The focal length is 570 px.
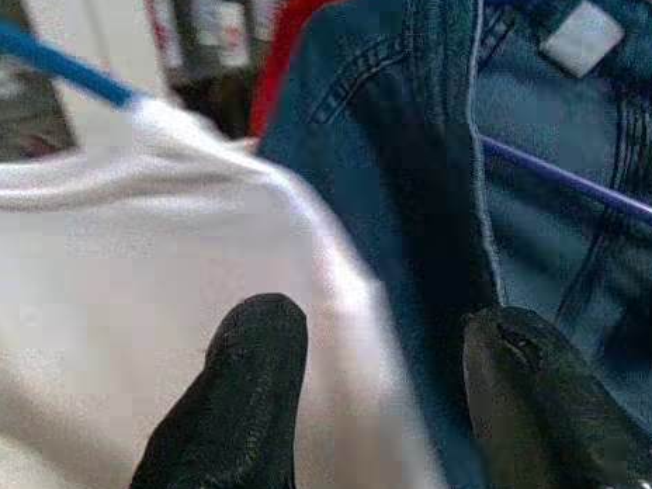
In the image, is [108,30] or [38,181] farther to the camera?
[108,30]

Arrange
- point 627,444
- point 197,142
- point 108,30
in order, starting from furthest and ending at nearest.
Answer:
point 108,30
point 197,142
point 627,444

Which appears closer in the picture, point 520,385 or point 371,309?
point 520,385

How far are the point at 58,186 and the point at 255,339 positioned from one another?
5.92 inches

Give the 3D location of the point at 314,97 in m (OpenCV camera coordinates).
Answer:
(-0.005, -0.059, 0.234)

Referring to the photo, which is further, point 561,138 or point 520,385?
point 561,138

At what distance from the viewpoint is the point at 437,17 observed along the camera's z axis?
0.626 ft

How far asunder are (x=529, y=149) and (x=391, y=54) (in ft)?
0.206

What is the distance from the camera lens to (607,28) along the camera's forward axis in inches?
8.22

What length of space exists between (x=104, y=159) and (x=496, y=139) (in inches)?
5.49

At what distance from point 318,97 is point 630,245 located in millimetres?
134

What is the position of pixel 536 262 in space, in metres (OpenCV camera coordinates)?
(0.081, 0.007, 0.219)

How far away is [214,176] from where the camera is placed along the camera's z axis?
17.9 centimetres

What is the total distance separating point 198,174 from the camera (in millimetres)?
180

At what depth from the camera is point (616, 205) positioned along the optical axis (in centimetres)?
20.8

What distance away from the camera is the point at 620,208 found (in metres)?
0.208

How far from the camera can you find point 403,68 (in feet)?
0.670

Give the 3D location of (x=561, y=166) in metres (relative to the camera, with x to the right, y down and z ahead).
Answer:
(0.089, -0.029, 0.217)

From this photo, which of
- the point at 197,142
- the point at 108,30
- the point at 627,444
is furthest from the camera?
the point at 108,30

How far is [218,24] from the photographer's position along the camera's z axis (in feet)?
2.861

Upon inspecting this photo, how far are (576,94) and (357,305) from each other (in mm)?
117

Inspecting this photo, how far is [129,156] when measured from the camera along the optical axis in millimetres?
182
